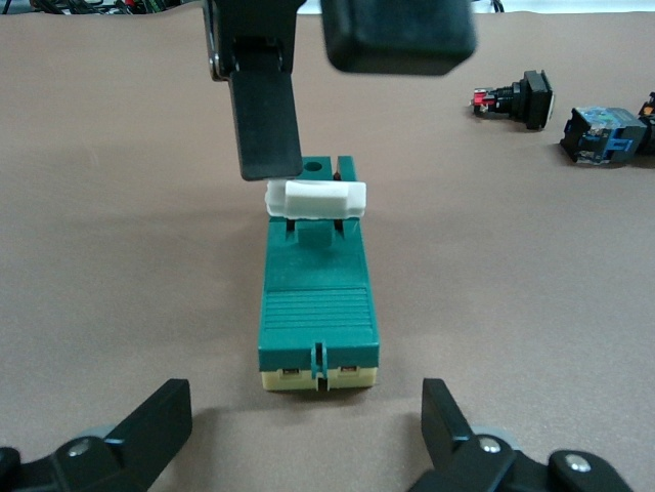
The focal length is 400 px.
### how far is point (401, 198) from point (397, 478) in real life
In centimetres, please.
~16.5 cm

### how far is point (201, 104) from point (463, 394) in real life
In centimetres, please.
~32.4 cm

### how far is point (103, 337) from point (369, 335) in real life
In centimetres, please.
~11.7 cm

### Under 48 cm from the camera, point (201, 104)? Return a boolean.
true

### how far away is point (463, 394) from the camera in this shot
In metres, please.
~0.154 m

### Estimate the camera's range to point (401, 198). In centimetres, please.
~25.3 cm

